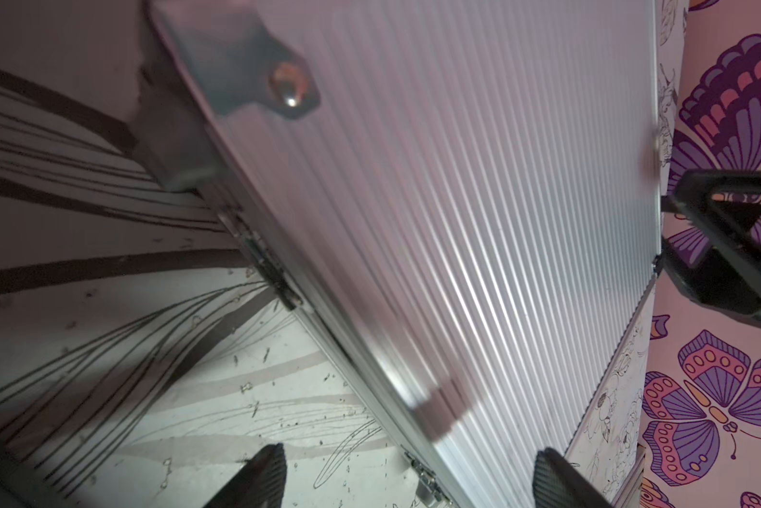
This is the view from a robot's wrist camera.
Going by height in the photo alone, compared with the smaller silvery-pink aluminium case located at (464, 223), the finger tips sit lower.
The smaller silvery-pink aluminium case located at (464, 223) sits 68 millimeters from the gripper's fingertips.
